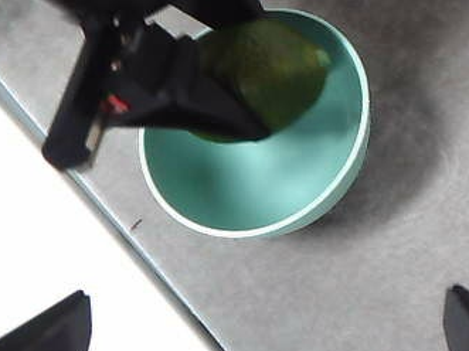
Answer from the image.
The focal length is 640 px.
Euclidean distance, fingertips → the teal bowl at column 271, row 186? 22.5 cm.
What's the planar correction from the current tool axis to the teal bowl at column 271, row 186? 0.1 cm right, then 7.0 cm down.
